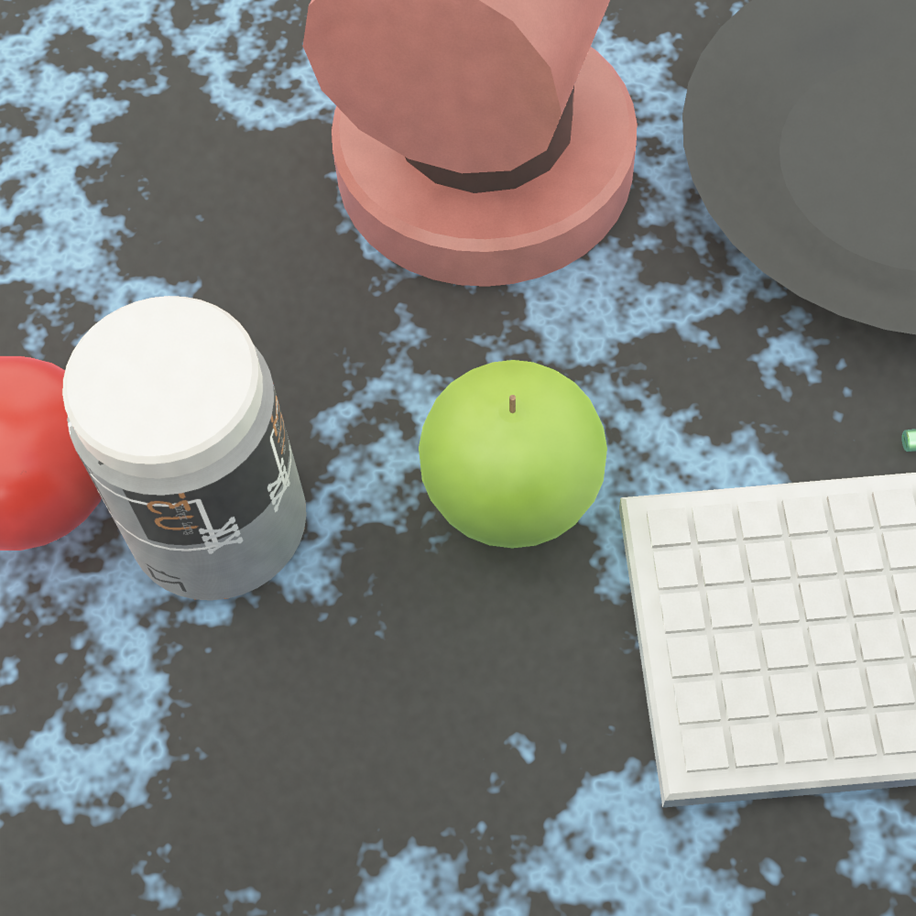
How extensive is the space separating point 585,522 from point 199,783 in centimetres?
19.3

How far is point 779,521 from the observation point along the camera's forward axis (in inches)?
24.22

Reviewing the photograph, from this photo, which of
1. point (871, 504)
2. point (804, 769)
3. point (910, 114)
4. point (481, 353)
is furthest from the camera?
point (910, 114)

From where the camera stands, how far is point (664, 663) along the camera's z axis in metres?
0.591

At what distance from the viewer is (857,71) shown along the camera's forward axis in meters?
0.746

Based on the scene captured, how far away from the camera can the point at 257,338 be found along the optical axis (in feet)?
2.253

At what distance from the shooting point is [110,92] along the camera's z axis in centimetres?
76.1

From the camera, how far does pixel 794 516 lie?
61.6cm

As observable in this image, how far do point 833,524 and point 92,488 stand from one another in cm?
30.6

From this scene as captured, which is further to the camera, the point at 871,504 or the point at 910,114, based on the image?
the point at 910,114

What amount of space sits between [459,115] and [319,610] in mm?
212

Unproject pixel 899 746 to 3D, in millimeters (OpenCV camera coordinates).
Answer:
(169, 111, 569)

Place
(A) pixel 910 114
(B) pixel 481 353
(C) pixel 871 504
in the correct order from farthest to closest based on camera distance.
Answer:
(A) pixel 910 114 > (B) pixel 481 353 > (C) pixel 871 504

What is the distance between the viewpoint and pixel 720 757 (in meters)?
0.569

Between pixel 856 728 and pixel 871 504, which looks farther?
pixel 871 504

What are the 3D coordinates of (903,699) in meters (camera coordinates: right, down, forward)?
(0.173, 0.094, 0.578)

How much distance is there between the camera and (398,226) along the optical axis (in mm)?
674

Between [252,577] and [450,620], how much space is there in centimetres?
8.4

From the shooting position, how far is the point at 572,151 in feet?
2.258

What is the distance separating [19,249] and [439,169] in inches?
8.25

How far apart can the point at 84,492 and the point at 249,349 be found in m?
0.114

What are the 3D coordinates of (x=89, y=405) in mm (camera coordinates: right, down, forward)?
(-131, -19, 528)
